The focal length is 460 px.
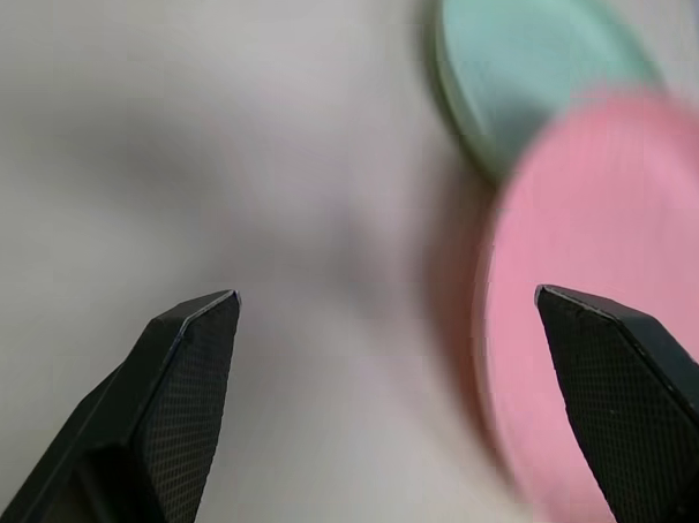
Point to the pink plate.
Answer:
[602,275]

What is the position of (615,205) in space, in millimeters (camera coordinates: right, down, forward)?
(140, -30, 242)

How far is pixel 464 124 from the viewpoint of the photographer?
0.230 m

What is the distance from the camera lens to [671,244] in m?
0.261

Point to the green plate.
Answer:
(533,69)

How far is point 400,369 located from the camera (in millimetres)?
181

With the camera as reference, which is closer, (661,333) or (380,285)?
(661,333)

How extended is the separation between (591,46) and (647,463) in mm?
342

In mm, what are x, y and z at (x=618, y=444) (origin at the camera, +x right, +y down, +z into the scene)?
(43, 29, 73)

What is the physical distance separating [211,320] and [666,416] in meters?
0.072

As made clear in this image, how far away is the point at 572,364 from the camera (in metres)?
0.088

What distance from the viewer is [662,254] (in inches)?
10.12

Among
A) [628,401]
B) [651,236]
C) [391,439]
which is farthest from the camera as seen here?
[651,236]

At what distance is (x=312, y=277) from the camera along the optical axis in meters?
0.176

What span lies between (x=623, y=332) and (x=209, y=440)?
7.2 cm

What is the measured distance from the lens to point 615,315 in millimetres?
75

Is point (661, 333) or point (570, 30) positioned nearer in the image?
point (661, 333)

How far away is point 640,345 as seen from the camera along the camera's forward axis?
0.226ft

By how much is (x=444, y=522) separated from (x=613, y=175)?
188 mm
